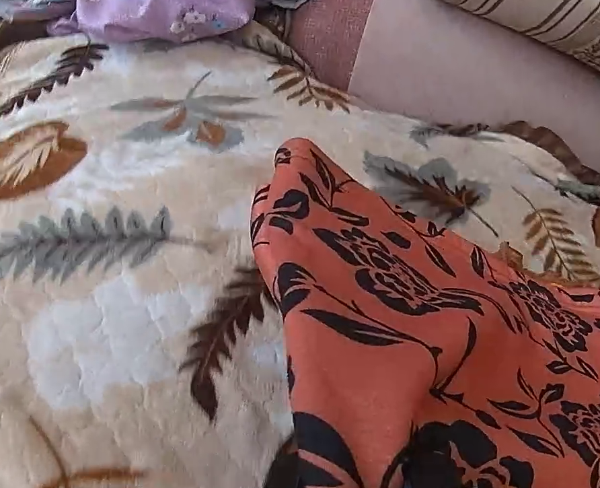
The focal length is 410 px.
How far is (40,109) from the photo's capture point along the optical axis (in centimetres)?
37.3

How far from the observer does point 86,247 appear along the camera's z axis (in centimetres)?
27.9

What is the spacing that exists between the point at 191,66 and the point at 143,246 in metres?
0.268

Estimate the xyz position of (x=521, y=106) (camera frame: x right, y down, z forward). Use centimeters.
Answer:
(30.1, -20.8, 50.0)

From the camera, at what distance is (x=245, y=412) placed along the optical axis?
229 mm

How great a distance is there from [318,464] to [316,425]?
0.011 metres

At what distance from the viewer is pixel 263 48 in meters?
0.495

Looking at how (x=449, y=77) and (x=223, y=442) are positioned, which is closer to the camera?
(x=223, y=442)

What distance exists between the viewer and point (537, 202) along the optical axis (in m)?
0.452

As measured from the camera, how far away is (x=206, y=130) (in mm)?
396

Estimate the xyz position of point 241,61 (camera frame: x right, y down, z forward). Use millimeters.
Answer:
(-77, -226, 473)

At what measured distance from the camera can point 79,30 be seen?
1.447 ft

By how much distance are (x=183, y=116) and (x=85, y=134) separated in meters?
0.104

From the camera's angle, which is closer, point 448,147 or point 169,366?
point 169,366

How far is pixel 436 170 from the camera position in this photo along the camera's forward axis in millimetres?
439

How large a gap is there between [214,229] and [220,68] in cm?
25.2

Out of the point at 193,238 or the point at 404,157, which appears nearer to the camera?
the point at 193,238

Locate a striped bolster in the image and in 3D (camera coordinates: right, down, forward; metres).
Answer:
(593, 12), at (0.331, -0.303, 0.346)

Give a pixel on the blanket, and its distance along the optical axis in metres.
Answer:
(56, 289), 0.251 metres

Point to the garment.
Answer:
(527,377)
